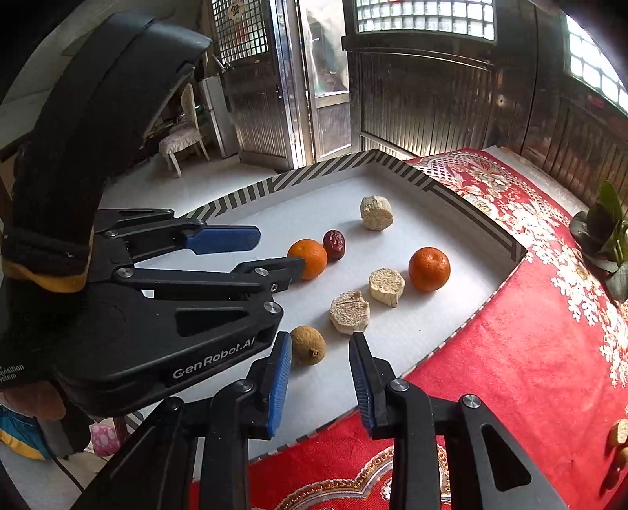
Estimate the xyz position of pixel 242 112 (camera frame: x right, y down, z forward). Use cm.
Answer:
(-66.1, -150.7, 173.1)

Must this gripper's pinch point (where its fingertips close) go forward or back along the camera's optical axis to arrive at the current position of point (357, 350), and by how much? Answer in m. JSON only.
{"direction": "back", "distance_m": 0.028}

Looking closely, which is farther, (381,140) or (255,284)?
(381,140)

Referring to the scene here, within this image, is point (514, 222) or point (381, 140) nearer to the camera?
point (514, 222)

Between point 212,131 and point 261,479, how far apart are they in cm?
292.3

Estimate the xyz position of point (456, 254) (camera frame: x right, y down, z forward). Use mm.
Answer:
(130, -22, 197)

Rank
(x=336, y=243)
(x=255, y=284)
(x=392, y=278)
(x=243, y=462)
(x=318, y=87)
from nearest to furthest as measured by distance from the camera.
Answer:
1. (x=243, y=462)
2. (x=255, y=284)
3. (x=392, y=278)
4. (x=336, y=243)
5. (x=318, y=87)

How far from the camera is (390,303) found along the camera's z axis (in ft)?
0.56

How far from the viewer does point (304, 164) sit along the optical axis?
1.90m

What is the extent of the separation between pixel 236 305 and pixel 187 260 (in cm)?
17.6

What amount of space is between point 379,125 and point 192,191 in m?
1.77

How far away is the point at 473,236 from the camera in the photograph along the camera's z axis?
0.20 metres

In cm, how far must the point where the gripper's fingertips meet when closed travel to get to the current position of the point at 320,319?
4.4

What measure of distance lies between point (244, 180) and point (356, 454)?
214.4 cm

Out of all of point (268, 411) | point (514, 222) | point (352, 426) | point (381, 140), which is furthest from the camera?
point (381, 140)

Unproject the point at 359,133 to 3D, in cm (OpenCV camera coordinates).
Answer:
(21.1, -71.2, 101.5)

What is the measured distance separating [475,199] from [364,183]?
5.89 inches

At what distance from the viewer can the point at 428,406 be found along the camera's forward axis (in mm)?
64

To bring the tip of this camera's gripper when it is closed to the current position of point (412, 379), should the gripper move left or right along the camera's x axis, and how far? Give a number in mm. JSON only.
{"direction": "right", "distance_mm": 62}

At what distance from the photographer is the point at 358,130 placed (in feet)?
3.30

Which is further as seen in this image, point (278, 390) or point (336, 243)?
point (336, 243)

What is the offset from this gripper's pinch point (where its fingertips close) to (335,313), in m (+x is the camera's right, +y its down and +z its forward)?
(0.012, -0.014, 0.026)

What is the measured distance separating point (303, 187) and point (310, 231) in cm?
6.9

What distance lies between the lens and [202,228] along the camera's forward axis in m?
0.13

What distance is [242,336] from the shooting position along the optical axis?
76 mm

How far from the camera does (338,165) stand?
0.876 feet

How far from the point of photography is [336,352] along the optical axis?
0.15 m
